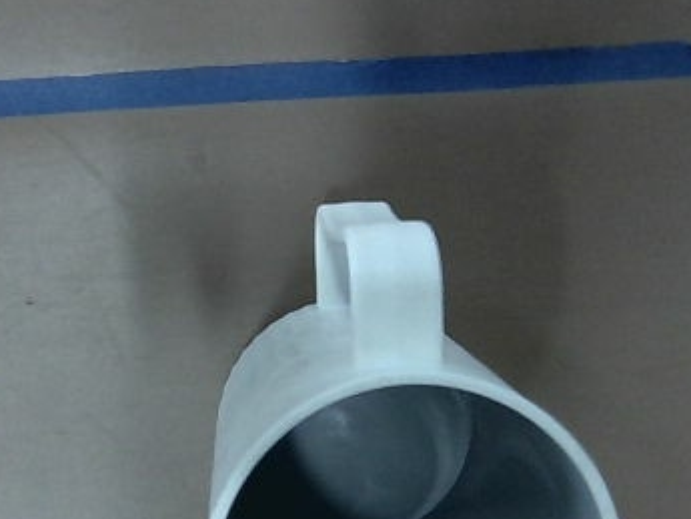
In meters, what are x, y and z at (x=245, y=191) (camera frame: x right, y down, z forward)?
(-0.028, -0.019, 0.261)

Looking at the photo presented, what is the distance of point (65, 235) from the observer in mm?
258

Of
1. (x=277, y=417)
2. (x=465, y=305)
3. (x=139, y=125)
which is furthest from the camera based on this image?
(x=465, y=305)

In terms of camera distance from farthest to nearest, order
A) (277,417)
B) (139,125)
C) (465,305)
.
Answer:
(465,305) > (139,125) > (277,417)

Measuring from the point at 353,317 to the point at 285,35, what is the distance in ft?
0.33

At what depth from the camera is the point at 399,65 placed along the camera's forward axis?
0.26 meters

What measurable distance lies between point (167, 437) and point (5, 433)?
0.05 m

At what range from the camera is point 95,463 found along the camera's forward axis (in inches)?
10.69

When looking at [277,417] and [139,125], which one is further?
[139,125]

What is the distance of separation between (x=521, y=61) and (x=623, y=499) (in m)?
0.14

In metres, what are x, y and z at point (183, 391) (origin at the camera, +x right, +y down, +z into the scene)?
(-0.047, 0.039, 0.270)

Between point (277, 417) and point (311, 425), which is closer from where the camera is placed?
point (277, 417)

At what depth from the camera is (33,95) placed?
24.9 cm

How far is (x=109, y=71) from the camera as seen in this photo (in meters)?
0.25

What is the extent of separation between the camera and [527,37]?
26.2 cm

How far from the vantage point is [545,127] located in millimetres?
268

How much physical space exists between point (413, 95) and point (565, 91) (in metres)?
0.04

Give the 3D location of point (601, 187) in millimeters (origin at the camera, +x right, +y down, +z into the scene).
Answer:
(71, -20, 273)

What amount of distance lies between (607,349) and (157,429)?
0.13 metres

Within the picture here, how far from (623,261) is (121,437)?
0.15 metres

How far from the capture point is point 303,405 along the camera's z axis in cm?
17.5

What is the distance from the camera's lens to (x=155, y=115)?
0.834ft

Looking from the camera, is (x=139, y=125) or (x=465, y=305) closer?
(x=139, y=125)
